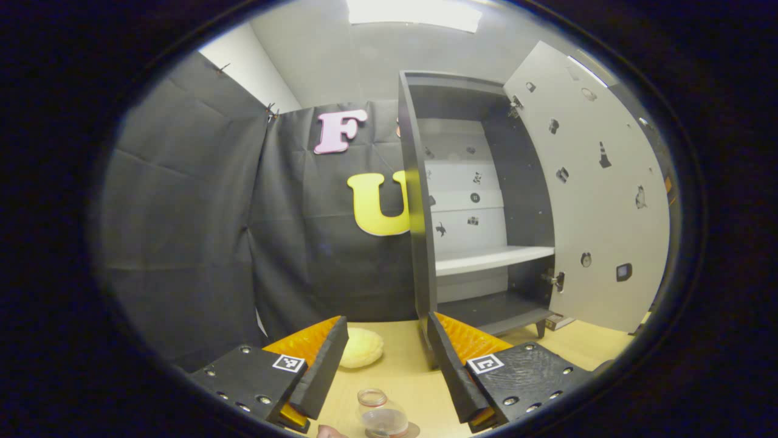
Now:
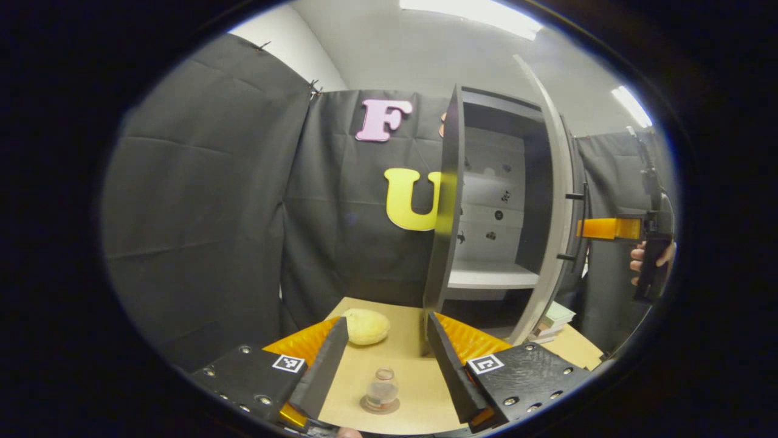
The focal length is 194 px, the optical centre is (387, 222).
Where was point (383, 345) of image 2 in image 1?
[381, 365]
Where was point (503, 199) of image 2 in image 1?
[475, 181]
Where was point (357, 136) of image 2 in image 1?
[316, 150]
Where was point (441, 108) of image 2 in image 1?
[396, 111]
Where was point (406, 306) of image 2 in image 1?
[398, 320]
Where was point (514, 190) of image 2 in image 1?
[484, 170]
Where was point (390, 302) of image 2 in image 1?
[379, 319]
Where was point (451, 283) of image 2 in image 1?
[441, 271]
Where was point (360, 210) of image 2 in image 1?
[328, 223]
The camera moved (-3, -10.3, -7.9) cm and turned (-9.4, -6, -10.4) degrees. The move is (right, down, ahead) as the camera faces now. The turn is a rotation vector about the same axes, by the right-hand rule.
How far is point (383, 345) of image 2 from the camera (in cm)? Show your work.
Match in image 1: (381, 365)
Lens distortion: too large to triangulate
Estimated depth ≈ 57.4 cm
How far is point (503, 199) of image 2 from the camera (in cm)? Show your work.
Match in image 1: (475, 181)
Lens distortion: too large to triangulate
Estimated depth ≈ 69.0 cm
